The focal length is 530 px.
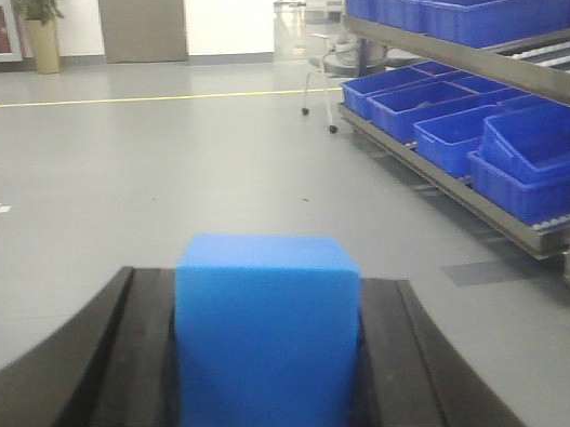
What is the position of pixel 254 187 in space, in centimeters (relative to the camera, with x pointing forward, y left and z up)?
(256.2, 14.5, 12.5)

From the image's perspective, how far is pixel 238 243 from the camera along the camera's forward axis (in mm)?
104

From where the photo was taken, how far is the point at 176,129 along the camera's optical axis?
10.901 feet

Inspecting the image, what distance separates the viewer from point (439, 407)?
81 mm

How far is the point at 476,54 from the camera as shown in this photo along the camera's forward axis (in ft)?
6.472

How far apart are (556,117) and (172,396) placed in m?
2.193

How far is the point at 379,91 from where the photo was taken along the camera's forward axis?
2.864m

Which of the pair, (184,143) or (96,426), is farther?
(184,143)

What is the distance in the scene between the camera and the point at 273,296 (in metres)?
0.094

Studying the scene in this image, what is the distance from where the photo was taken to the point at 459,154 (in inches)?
84.61

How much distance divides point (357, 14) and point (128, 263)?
1769mm

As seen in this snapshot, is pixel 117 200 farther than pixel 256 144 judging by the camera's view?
No

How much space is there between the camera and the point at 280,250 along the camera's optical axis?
101mm

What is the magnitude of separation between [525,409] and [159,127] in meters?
2.619

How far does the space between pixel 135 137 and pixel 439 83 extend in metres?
1.740

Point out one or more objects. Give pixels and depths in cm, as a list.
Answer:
- blue block (266, 335): 9.7 cm
- shelf (458, 187): 215.1 cm

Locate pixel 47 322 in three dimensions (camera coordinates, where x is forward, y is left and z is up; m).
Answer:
(1.650, 0.742, -0.341)

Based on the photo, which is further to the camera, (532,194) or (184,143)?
(184,143)
